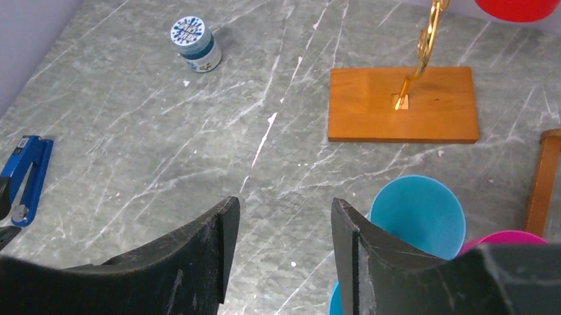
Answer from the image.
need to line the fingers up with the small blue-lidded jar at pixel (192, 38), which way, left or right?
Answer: left
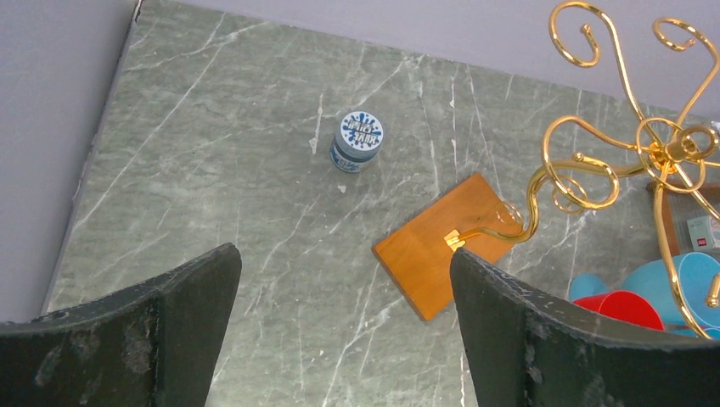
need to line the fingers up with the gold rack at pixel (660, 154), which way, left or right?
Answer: right
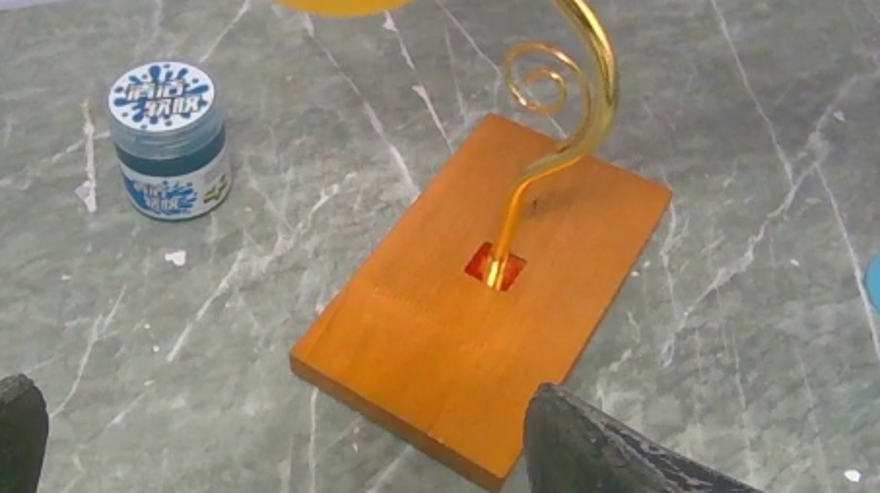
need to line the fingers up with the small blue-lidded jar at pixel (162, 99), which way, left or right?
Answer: left
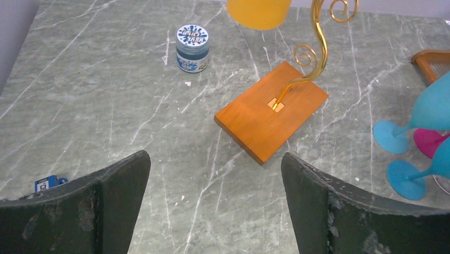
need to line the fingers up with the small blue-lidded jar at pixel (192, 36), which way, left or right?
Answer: left
